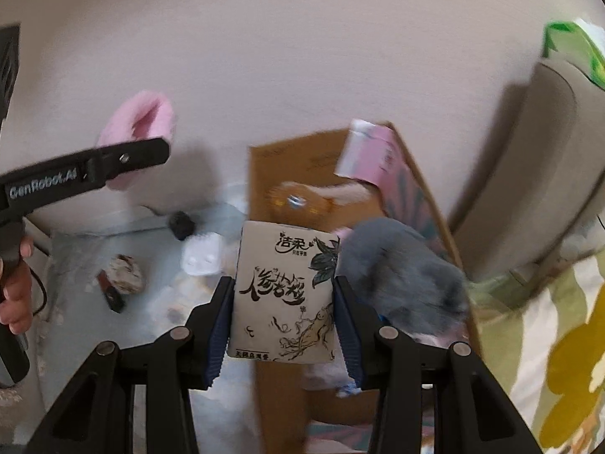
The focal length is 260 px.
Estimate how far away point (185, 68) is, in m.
0.203
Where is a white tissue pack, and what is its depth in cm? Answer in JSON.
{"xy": [286, 293], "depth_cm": 10.6}
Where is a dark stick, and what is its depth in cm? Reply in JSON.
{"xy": [112, 297], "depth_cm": 30.7}
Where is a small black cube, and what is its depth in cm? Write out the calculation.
Position in the image: (181, 224)
Endpoints: (174, 212), (189, 237)
Size in the image = sqrt((189 - 174)^2 + (237 - 212)^2) = 29 px
Real size ≈ 4.2 cm
Depth = focal length * real size / size in the image = 260 * 4.2 / 29 = 37.7 cm
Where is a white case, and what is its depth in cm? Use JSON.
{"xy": [202, 255], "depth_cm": 34.1}
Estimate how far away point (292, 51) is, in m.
0.195
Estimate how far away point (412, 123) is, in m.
0.248
